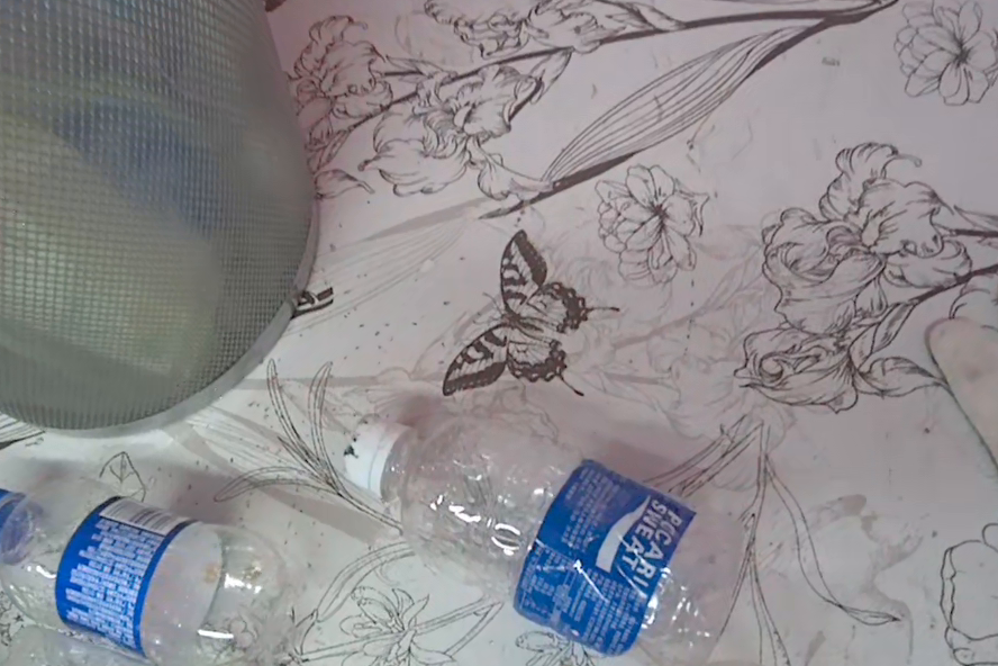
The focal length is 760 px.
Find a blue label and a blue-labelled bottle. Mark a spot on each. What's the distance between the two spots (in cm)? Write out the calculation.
Blue label: at (610, 530), depth: about 27.9 cm
Blue-labelled bottle: at (169, 586), depth: about 29.9 cm
Difference across the image: about 17.0 cm
Depth difference = 29.9 - 27.9 = 2.0 cm
Distance = sqrt(difference across the image^2 + depth difference^2) = sqrt(17.0^2 + 2.0^2) = 17.1 cm
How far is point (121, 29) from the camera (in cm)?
21.9
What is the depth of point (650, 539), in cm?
27.5
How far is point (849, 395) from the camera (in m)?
0.35
